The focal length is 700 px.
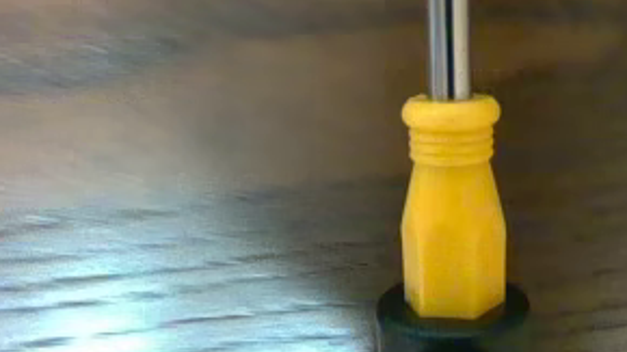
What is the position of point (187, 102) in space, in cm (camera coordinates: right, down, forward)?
(-1.5, -0.9, 9.3)

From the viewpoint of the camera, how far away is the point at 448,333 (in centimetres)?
7.7

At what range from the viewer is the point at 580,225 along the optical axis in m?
0.09

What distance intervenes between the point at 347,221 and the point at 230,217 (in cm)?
1.5

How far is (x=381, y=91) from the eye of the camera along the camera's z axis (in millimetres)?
89

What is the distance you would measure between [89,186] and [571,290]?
0.07m

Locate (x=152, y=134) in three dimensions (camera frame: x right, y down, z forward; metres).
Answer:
(-0.020, -0.005, 0.095)

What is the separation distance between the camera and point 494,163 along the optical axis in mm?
89

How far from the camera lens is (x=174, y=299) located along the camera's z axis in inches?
4.00

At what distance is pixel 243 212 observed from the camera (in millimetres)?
96

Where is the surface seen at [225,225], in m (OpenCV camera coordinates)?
(-0.011, 0.007, 0.097)

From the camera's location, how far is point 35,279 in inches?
4.07

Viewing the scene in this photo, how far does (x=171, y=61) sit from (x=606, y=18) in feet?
0.18

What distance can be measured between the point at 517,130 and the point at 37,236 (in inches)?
2.57

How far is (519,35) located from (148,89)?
4.7 cm

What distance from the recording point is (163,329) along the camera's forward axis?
0.10m

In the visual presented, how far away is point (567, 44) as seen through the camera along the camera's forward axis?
84 millimetres
